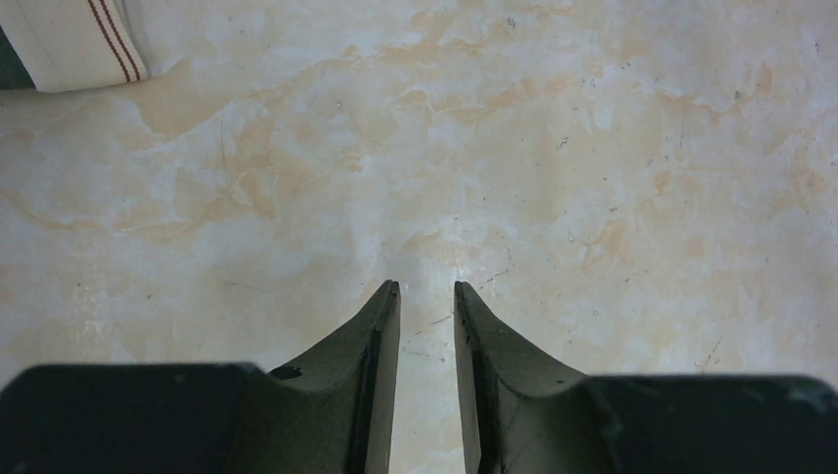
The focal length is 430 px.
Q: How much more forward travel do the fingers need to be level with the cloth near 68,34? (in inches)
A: 2.7 inches forward.
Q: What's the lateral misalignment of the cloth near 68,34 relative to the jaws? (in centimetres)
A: About 12.7 centimetres left, I think.
